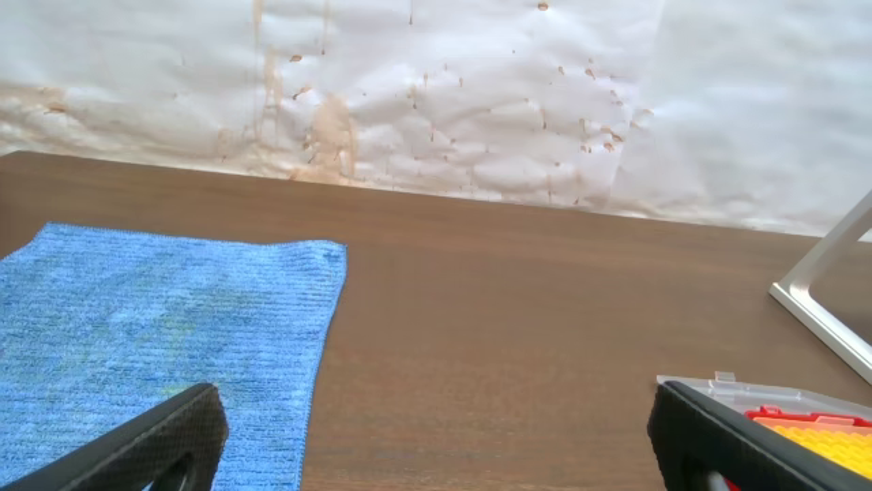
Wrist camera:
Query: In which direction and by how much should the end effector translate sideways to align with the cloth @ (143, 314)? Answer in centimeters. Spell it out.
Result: left by twenty-four centimetres
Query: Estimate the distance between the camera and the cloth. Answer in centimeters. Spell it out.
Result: thirty-five centimetres
